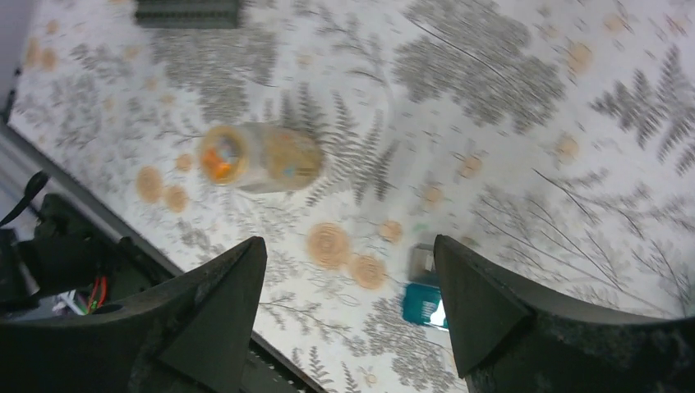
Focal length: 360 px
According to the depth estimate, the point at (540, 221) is two hundred forty-two millimetres from the camera.
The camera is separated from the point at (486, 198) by two hundred fifty-four millimetres.
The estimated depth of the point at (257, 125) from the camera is two hundred forty-one millimetres.
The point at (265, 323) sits three hundred thirty millimetres from the camera.
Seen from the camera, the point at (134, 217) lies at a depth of three hundred ninety millimetres.
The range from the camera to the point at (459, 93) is two hundred fifty-eight millimetres.
